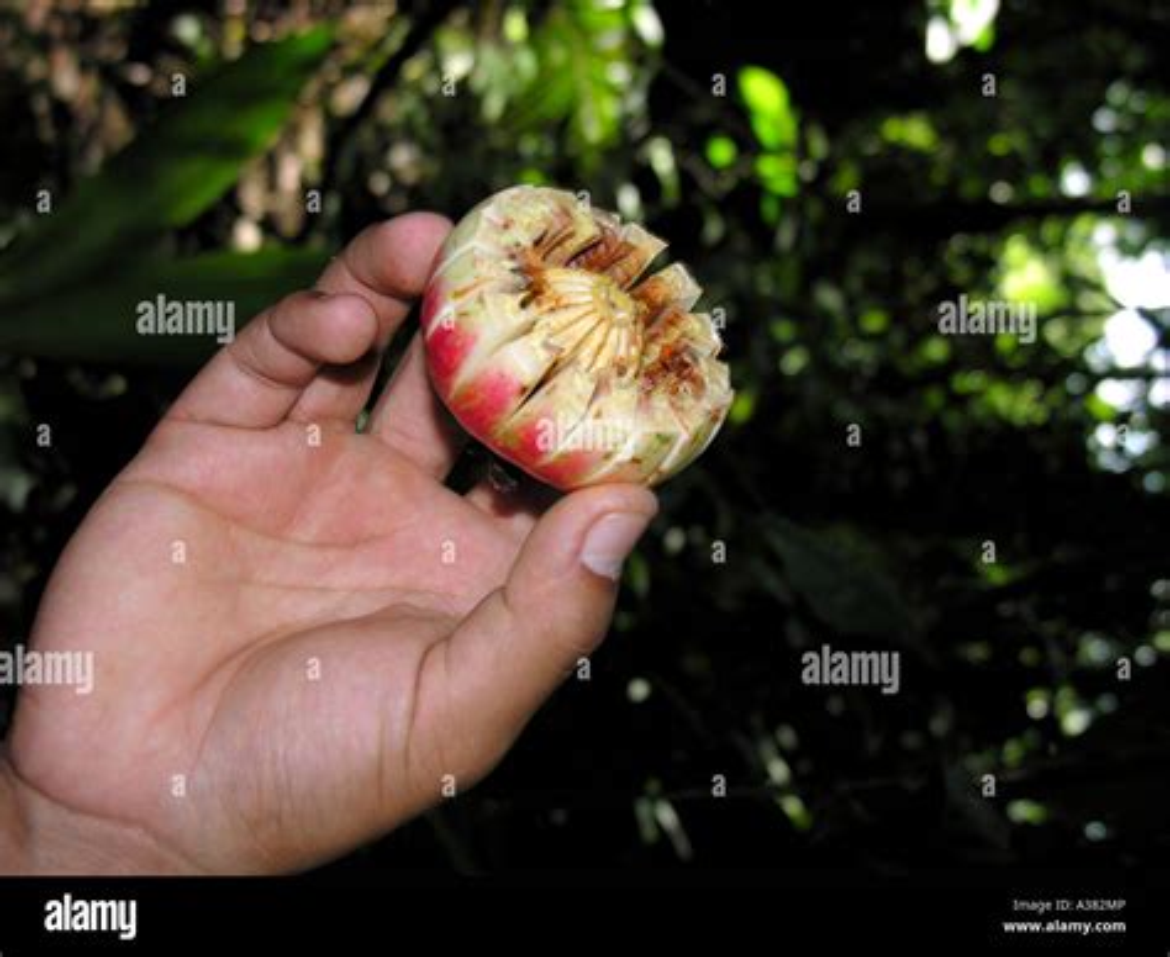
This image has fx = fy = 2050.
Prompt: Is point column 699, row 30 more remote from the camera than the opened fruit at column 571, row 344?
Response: yes

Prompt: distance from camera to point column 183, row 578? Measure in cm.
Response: That's 38.3 cm.

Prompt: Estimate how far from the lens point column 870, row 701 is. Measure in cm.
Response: Maybe 54.4 cm.

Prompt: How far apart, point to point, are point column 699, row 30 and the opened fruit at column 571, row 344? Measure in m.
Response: Around 0.172 m.

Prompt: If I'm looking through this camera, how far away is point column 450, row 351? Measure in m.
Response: Maybe 0.381 m.

